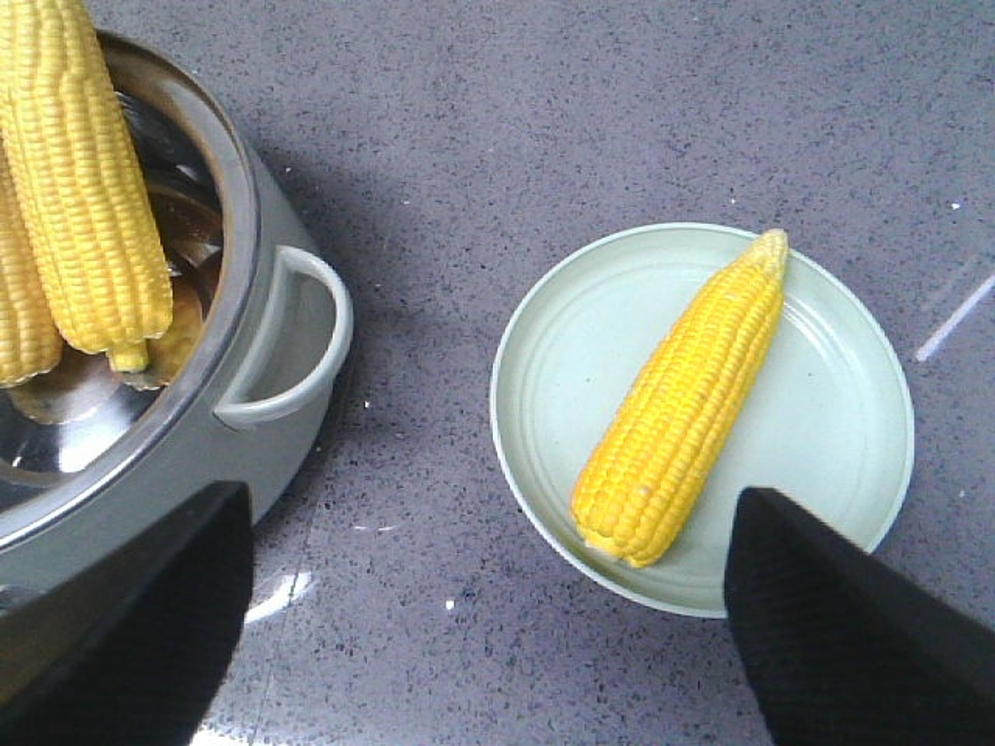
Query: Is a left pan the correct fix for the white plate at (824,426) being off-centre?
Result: no
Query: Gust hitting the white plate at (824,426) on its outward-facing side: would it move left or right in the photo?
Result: left
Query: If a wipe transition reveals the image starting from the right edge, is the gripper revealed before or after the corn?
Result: after
